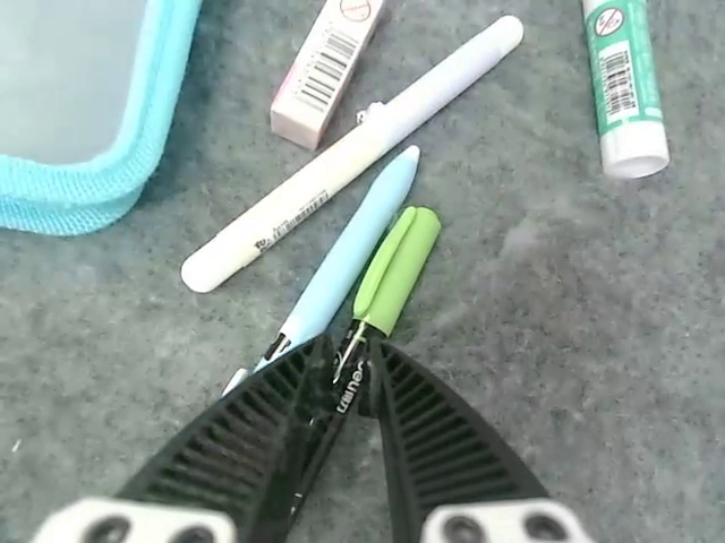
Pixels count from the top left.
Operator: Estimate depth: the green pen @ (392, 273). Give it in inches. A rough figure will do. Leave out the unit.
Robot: 6
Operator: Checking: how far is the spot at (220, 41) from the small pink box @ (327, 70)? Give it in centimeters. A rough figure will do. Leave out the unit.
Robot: 4
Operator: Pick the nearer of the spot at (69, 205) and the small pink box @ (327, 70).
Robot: spot at (69, 205)
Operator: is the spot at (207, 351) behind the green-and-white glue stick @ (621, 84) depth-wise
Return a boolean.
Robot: False
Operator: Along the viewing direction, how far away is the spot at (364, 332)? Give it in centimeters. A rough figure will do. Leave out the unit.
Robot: 15
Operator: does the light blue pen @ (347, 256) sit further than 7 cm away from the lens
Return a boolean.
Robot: True
